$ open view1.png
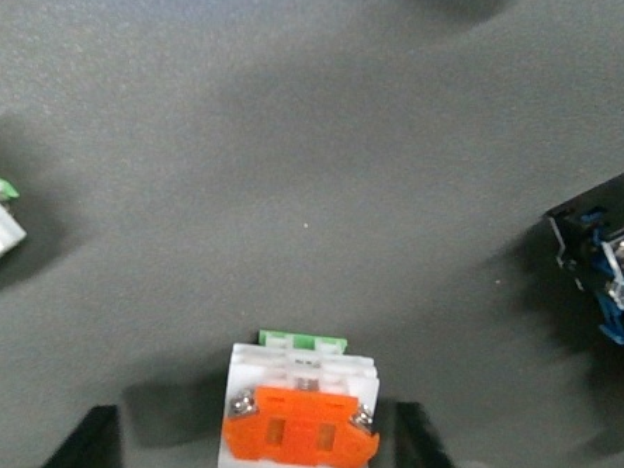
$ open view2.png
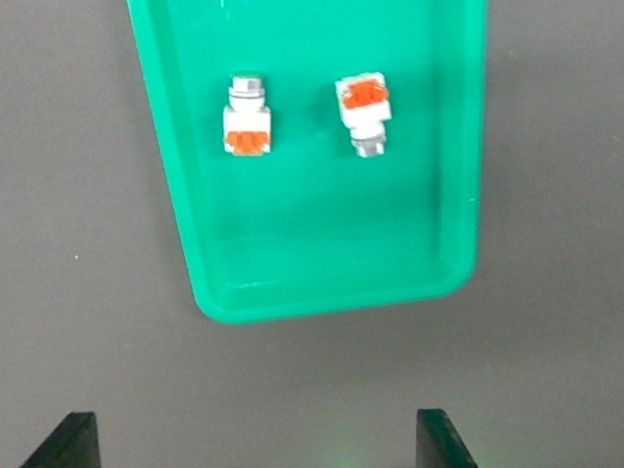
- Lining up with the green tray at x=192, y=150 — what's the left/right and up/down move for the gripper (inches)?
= 3.0 to the left; 4.4 up
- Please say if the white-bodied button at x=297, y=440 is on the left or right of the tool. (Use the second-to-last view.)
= right
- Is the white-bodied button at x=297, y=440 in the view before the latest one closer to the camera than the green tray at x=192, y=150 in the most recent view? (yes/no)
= Yes.
